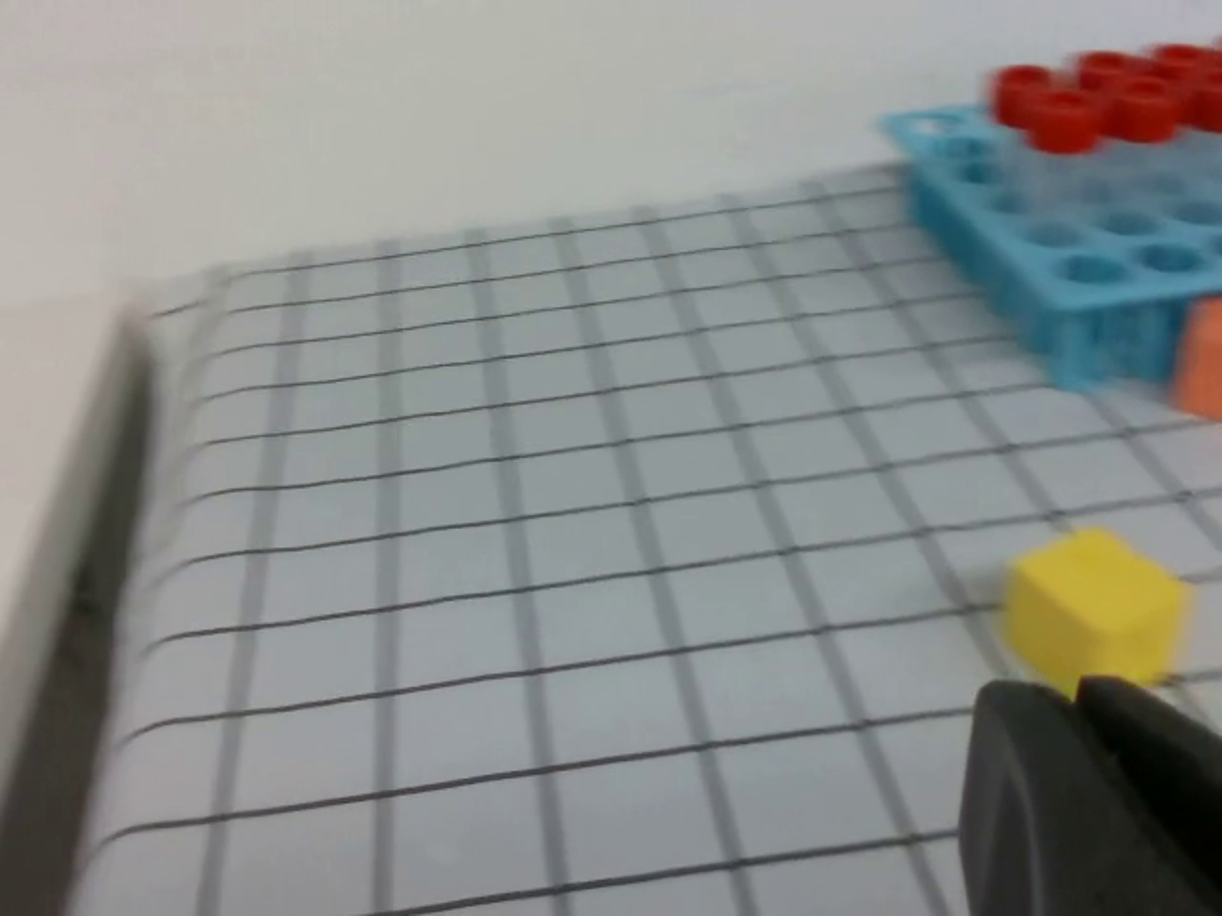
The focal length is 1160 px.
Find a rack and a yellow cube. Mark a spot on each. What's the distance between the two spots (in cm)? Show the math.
Rack: at (1068, 266), depth ≈ 47.3 cm
Yellow cube: at (1093, 605), depth ≈ 33.2 cm
Gap in the image plane ≈ 13.0 cm
Depth gap = 47.3 - 33.2 = 14.1 cm
Straight-line distance = √(gap in the image plane² + depth gap²) = √(13.0² + 14.1²) = 19.2 cm
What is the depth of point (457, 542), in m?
0.428
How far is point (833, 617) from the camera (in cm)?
38.3
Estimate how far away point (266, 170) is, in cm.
61.0
